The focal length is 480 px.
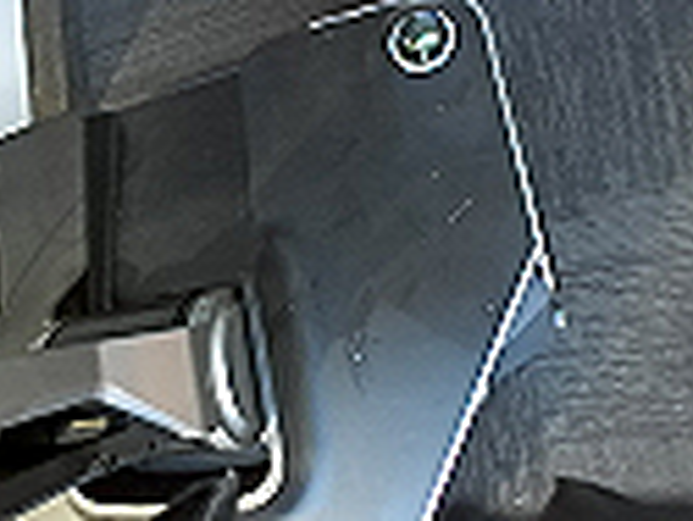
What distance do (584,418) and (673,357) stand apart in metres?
0.129

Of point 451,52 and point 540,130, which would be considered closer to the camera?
point 451,52

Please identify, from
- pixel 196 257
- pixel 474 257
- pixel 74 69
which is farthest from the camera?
pixel 74 69

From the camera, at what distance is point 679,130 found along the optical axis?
0.635 m

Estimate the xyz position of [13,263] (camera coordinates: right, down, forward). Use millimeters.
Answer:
(-367, 3, 505)

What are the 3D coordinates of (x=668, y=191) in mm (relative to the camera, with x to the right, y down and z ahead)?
(400, -87, 636)

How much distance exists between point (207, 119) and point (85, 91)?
458 millimetres

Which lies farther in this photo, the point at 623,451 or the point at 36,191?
the point at 623,451

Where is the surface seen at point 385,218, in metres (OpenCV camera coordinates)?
(0.032, -0.036, 0.420)

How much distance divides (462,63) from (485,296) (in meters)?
0.200

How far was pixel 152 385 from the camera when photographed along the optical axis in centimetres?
29.2

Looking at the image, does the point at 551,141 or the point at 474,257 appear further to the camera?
the point at 551,141

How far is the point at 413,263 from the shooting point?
409 millimetres

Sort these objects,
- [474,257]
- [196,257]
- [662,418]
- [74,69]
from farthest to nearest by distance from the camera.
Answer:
[74,69], [662,418], [196,257], [474,257]

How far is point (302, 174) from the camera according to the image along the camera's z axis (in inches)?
17.52

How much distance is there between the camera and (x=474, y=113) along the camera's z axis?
41.7cm

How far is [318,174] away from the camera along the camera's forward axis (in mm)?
441

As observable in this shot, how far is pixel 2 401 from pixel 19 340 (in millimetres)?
342

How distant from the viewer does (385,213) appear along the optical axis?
0.421m

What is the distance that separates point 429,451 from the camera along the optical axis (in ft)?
1.255

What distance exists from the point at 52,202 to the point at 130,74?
0.403 metres

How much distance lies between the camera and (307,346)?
0.416 meters

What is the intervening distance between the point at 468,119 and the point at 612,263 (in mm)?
351
